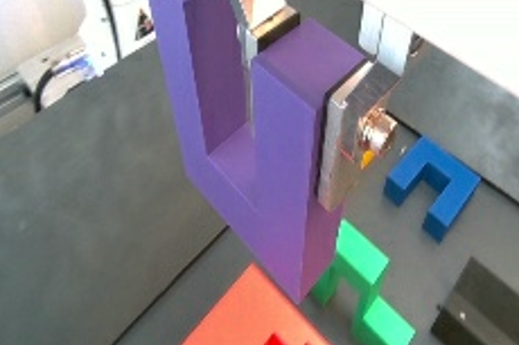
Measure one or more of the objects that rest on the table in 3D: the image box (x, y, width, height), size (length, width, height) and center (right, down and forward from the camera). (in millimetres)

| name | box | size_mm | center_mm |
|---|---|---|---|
| blue U-shaped block | [384, 138, 97, 103] | [104, 100, 30] | [255, 37, 513] |

